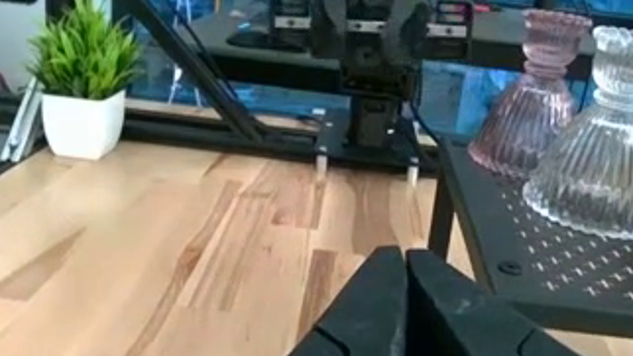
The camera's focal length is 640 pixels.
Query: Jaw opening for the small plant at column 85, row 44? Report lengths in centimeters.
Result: 10.0 centimeters
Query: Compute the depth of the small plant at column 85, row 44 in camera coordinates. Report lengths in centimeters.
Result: 66.1 centimeters
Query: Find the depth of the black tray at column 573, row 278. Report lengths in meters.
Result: 0.253 meters
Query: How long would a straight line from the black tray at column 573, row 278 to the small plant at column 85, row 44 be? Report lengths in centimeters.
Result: 57.3 centimeters
